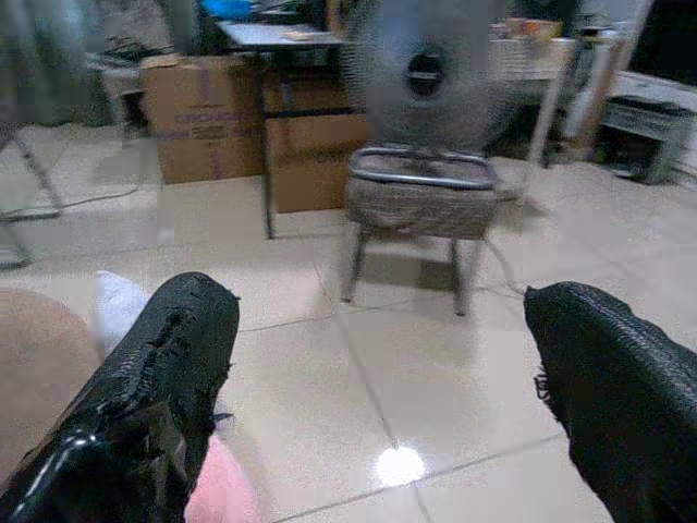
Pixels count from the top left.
Q: Guess how far the spot at pixel 402,154 is from the lens.
A: 129.8 cm
Q: Less than 63 cm from the camera: is that where the spot at pixel 436,499 is?
A: nope
Q: Let me know the depth of the spot at pixel 157,362.
A: 6.5 cm
Q: Check whether the distance from the camera to the spot at pixel 376,428 exceeds 160 cm.
A: nope
Q: The spot at pixel 83,336 vs the spot at pixel 634,377: is the first one nearer the camera?
A: nope
Q: The spot at pixel 457,177 — depth?
A: 115.4 cm
Q: what is distance between the spot at pixel 376,428 and the spot at pixel 436,499
A: 19.0 cm
